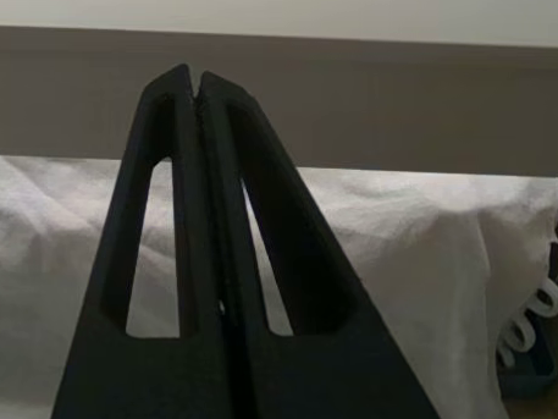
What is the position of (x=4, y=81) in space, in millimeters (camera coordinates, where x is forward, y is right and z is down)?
(421, -153, -71)

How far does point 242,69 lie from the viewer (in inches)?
16.90

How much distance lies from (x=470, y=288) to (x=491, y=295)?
0.109 ft

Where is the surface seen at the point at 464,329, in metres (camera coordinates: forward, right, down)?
(0.776, 0.161, 0.106)

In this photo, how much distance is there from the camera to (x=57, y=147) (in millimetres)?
462

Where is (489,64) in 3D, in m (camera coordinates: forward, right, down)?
(0.444, 0.109, -0.078)

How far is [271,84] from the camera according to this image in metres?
0.439

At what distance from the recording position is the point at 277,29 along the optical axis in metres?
0.421

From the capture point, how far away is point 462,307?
0.768 m

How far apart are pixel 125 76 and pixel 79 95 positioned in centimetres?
3.0

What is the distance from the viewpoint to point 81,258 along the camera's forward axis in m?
0.733

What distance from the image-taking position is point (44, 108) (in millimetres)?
439

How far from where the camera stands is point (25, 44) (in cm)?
40.4

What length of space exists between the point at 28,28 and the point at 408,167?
0.787ft

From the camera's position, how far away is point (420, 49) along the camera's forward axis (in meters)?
0.433
